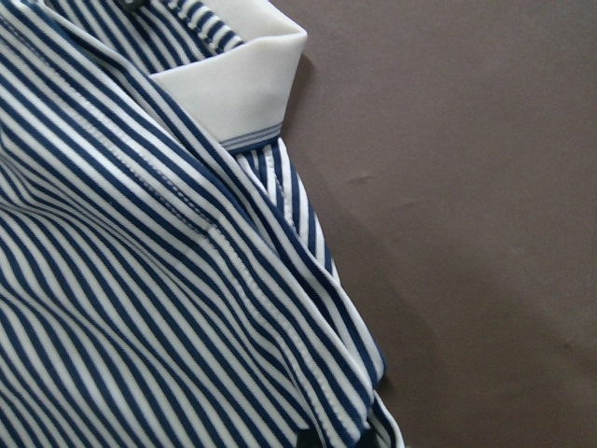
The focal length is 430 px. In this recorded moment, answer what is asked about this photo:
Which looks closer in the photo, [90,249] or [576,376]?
[576,376]

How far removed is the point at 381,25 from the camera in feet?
0.57

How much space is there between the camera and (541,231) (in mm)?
153

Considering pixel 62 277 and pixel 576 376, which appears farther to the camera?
pixel 62 277

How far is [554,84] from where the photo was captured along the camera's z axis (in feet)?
0.52

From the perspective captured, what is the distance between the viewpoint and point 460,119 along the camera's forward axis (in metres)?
0.16

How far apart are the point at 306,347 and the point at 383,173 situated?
71 mm

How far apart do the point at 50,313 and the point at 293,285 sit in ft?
0.33

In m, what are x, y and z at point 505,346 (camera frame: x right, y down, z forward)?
(0.071, 0.043, 0.150)

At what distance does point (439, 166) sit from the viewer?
162 mm

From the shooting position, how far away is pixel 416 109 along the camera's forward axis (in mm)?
166

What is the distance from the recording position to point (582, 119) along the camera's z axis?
0.510 ft

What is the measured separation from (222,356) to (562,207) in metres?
0.13

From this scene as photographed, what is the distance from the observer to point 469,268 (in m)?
0.15

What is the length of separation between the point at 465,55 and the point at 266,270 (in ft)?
0.36

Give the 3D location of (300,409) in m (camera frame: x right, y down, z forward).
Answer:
(0.000, 0.067, 0.154)

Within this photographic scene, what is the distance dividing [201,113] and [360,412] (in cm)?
12.3

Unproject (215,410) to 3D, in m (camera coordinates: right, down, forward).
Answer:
(-0.031, 0.069, 0.158)

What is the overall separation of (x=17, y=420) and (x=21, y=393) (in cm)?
1.2

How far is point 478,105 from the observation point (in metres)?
0.16
